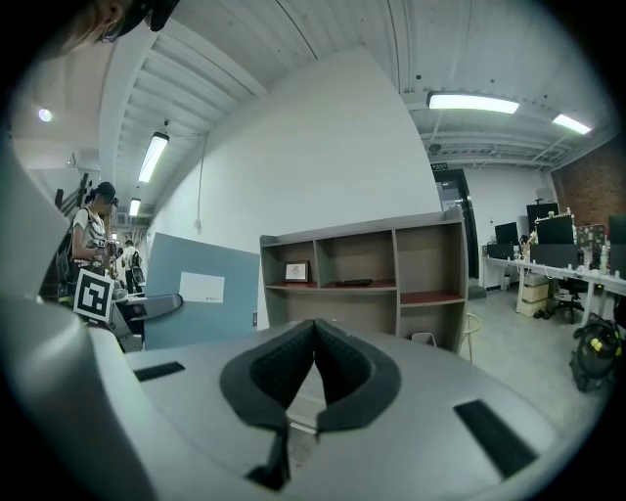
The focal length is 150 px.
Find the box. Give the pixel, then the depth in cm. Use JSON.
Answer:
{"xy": [201, 299], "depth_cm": 24.4}

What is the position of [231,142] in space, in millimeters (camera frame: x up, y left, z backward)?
(1000, 764, -1107)

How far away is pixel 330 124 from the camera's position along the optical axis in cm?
70.6

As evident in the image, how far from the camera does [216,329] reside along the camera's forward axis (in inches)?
10.20

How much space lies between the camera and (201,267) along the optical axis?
254mm

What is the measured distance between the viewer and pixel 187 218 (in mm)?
1470

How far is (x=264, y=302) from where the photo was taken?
36.25 inches

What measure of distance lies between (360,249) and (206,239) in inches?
54.02

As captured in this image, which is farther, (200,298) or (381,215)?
(381,215)

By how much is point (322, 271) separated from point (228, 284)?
0.41m

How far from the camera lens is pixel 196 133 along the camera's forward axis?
4.262 feet

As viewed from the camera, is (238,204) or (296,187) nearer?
(296,187)

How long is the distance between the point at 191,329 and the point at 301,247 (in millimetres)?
613

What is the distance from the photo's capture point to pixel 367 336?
7.5 cm

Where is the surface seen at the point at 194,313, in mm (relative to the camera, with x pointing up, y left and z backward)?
(-127, 231, -228)

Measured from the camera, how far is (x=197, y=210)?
134.6 cm

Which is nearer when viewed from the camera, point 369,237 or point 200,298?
point 200,298

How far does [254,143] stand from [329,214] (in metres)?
0.87
